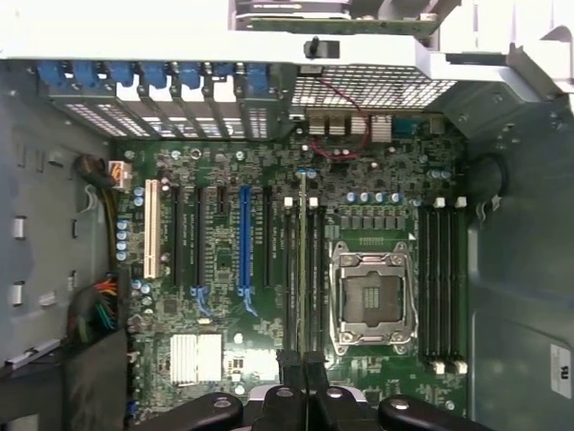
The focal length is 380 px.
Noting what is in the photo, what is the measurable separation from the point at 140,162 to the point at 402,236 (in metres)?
0.249

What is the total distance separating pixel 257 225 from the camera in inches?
13.43

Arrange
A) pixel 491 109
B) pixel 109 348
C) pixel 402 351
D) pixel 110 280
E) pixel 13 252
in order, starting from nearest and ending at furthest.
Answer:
pixel 13 252
pixel 491 109
pixel 109 348
pixel 110 280
pixel 402 351

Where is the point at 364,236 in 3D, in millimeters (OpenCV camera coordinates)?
(71, 20, 345)

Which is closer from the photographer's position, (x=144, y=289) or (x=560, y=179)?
(x=560, y=179)

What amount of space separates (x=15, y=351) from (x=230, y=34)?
214 millimetres

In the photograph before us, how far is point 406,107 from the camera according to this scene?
1.020 feet

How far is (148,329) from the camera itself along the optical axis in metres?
0.332

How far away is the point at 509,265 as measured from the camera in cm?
29.1

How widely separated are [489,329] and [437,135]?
0.178 metres

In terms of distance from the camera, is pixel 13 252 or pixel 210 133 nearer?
pixel 13 252

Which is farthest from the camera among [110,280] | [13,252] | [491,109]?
[110,280]

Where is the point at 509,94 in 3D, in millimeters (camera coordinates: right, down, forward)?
(135, -73, 227)

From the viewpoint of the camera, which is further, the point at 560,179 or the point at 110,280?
the point at 110,280

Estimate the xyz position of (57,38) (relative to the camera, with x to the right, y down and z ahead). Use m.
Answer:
(-0.118, -0.091, 0.191)

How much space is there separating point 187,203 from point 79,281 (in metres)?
0.108

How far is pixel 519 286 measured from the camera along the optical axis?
0.277 m

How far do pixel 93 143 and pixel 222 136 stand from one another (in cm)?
10.6

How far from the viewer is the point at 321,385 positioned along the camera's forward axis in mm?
108

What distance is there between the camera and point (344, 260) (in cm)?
33.8

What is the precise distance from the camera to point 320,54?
0.199 metres

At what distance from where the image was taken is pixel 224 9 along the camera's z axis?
1.201 ft

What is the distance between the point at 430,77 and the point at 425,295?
0.203 meters
